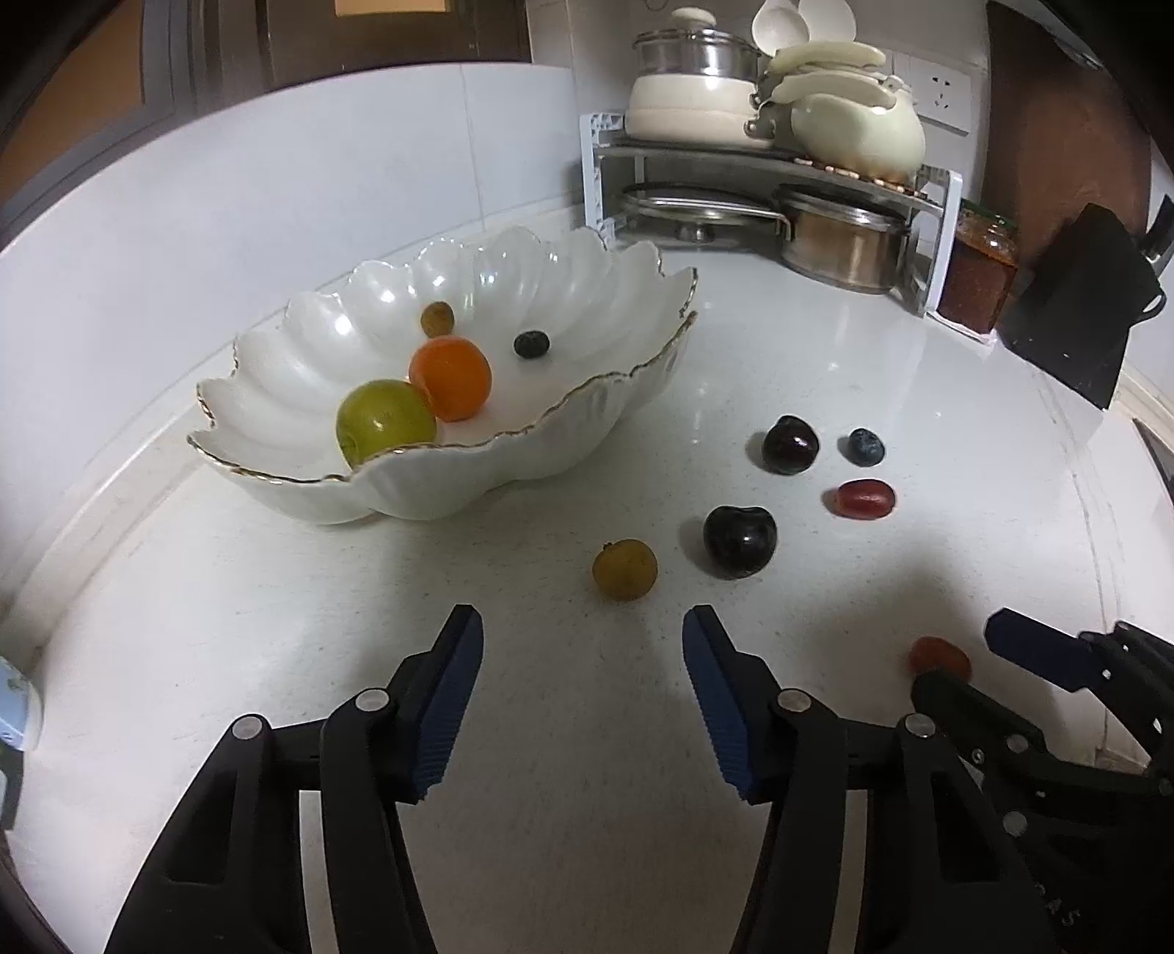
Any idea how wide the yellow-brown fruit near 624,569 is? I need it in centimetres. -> Looks like 2.4 centimetres.
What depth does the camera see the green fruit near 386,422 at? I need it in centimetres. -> About 17.8 centimetres.
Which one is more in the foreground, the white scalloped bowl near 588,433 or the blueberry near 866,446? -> I'd say the white scalloped bowl.
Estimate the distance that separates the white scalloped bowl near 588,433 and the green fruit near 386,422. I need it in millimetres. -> Close to 87 millimetres.
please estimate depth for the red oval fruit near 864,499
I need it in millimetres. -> Approximately 175 millimetres.
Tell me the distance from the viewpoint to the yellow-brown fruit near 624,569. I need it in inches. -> Somewhere near 6.1 inches.
